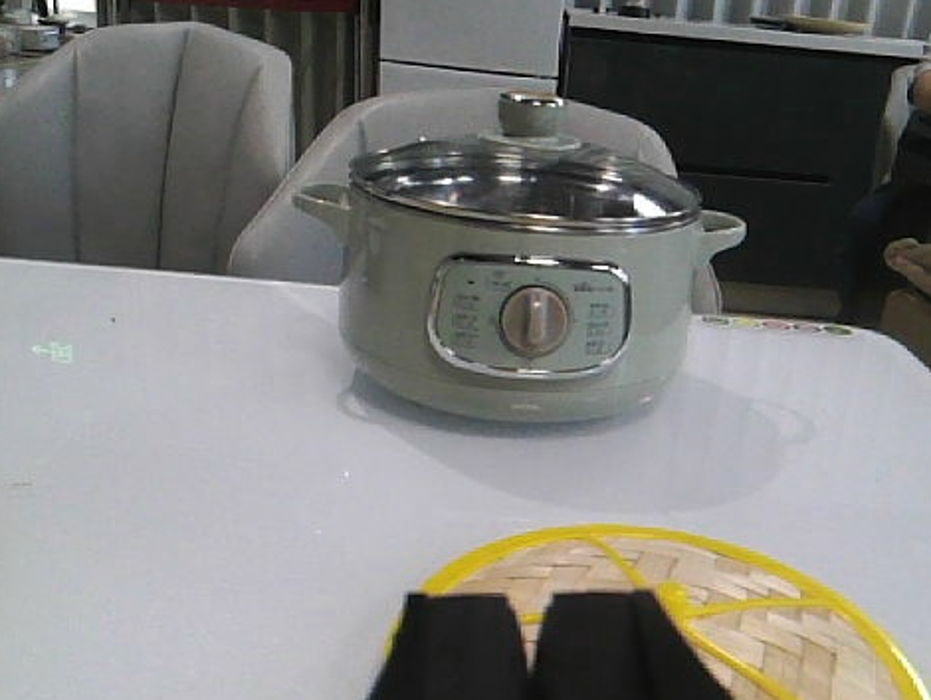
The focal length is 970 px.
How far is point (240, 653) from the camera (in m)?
0.41
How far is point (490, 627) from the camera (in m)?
0.11
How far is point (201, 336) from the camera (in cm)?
74.0
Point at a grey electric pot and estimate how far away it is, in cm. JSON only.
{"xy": [523, 260], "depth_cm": 56.3}
